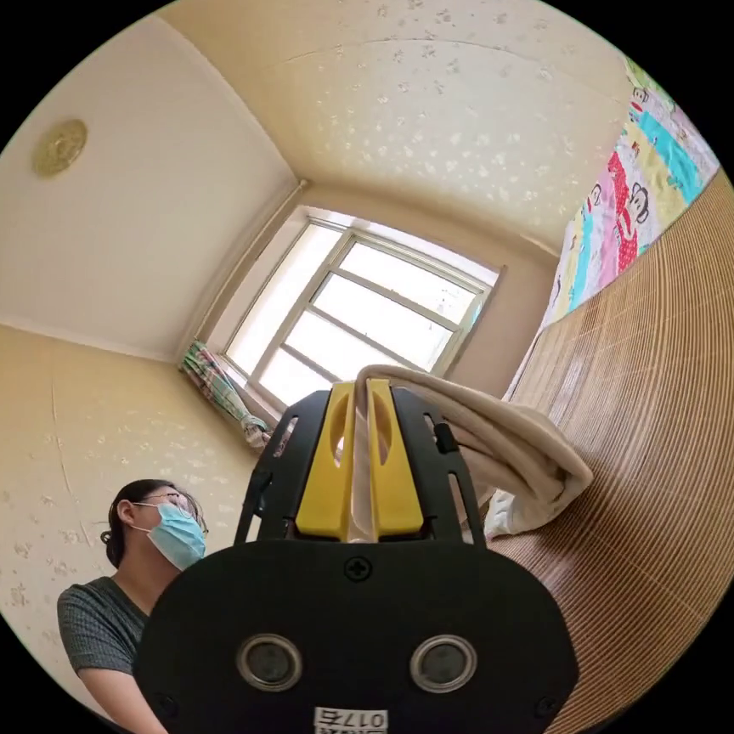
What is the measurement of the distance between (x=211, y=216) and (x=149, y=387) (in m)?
1.565

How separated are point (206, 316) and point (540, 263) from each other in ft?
9.373

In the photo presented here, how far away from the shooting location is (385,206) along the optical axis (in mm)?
1747

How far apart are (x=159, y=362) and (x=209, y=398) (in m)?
0.741

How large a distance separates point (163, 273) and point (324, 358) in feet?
5.446

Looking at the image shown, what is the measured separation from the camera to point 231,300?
2.033m

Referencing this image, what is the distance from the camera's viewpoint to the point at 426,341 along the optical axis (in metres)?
1.698

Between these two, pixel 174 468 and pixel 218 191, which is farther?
pixel 218 191

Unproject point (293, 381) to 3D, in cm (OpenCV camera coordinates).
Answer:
(-62.5, 11.5, 196.3)

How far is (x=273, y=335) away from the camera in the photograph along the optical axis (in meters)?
2.089

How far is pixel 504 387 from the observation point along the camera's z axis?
4.264 feet

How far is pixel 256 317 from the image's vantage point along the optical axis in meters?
2.239

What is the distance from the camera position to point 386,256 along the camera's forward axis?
1942 millimetres

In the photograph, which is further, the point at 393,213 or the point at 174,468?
the point at 393,213

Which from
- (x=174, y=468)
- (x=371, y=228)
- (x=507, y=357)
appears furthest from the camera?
(x=371, y=228)

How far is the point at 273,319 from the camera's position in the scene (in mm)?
2161

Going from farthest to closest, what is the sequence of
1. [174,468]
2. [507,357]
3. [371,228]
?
[371,228], [507,357], [174,468]

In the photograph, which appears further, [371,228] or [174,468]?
[371,228]

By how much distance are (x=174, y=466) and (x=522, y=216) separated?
2.516m

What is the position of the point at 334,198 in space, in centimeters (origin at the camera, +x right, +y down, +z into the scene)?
(-28.7, -158.2, 191.5)

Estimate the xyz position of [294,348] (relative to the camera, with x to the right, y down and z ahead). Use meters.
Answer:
(-0.632, -0.164, 2.015)

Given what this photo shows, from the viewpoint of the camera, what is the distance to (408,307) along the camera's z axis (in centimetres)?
177.8

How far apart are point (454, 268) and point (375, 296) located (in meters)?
0.658
